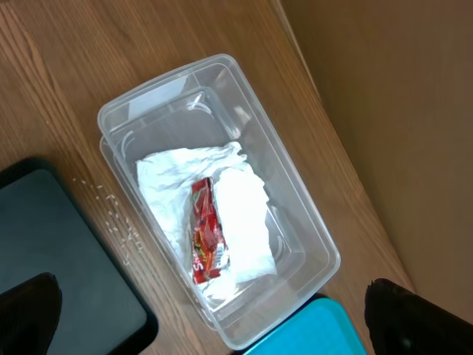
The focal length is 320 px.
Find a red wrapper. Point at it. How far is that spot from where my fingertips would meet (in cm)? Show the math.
Where the fingertips would meet: at (212, 291), depth ≈ 9.5 cm
Red wrapper: at (210, 254), depth ≈ 40.9 cm
Forward = object depth - fingertip depth = 40.9 - 9.5 = 31.4 cm
Right of the fingertips ≈ -0.5 cm
Down from the fingertips ≈ 6.4 cm
Total distance = √(forward² + right² + down²) = √(31.4² + (-0.5)² + 6.4²) = 32.0 cm
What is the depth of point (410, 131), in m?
0.452
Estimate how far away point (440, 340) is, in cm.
6.5
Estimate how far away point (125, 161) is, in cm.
43.9
